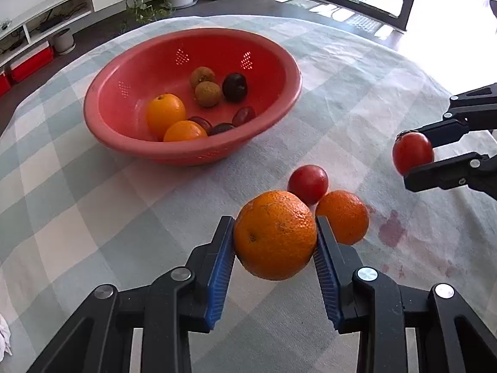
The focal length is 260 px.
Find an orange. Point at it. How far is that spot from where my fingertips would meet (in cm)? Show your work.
Where the fingertips would meet: pixel (272, 225), depth ~ 13.1 cm
Orange: pixel (275, 229), depth ~ 8.8 cm
Forward = object depth - fingertip depth = 8.8 - 13.1 = -4.3 cm
Right of the fingertips ~ 0.1 cm
Down from the fingertips ~ -1.0 cm
Distance = sqrt(forward**2 + right**2 + down**2) = sqrt((-4.3)**2 + 0.1**2 + (-1.0)**2) = 4.4 cm
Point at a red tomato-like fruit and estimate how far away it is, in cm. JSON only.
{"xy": [412, 150], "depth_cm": 15.3}
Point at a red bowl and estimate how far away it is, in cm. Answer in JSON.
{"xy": [157, 66], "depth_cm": 25.4}
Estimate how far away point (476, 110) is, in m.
0.148
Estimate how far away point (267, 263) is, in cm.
8.9
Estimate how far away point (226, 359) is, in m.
0.113
